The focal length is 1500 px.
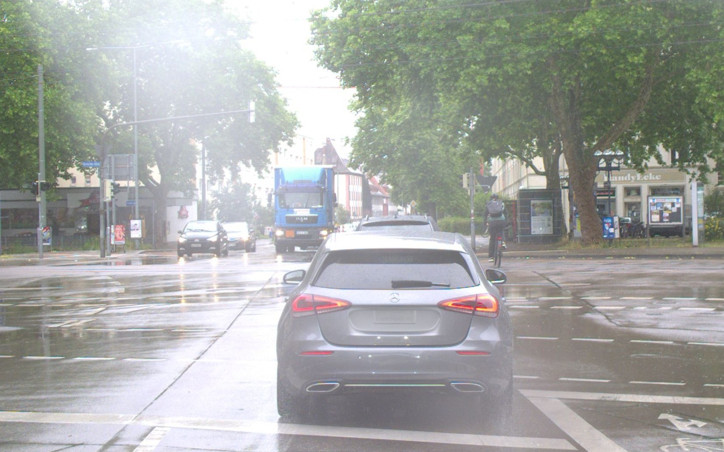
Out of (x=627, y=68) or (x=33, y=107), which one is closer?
(x=627, y=68)

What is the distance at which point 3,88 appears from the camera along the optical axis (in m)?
75.1

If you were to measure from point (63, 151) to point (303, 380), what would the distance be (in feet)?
228

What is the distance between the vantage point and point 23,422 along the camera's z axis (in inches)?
466

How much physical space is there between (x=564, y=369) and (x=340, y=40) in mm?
49500

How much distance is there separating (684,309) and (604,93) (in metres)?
45.1

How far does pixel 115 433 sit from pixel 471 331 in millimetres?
2678

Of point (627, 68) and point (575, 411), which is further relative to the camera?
point (627, 68)

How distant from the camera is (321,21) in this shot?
6063 centimetres

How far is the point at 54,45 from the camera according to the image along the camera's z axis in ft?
240

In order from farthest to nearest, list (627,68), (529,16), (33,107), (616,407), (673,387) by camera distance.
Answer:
(33,107), (627,68), (529,16), (673,387), (616,407)

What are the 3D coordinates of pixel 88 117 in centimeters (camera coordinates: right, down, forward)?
(-1393, -548, 7644)

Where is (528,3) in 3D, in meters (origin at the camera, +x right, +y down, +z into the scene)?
(7.17, -9.48, 64.31)

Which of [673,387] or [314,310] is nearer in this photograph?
[314,310]

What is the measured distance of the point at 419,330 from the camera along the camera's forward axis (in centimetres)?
1056

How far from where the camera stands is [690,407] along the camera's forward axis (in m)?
12.4

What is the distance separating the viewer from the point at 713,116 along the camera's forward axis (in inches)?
2592

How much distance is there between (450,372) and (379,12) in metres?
49.4

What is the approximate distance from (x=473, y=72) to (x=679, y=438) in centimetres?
4514

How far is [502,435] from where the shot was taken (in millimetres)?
10475

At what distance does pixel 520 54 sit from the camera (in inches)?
2155

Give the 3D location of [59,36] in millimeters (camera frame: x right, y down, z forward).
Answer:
(-15313, -9541, 75922)

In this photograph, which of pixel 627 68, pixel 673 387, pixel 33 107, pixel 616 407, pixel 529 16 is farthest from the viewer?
pixel 33 107
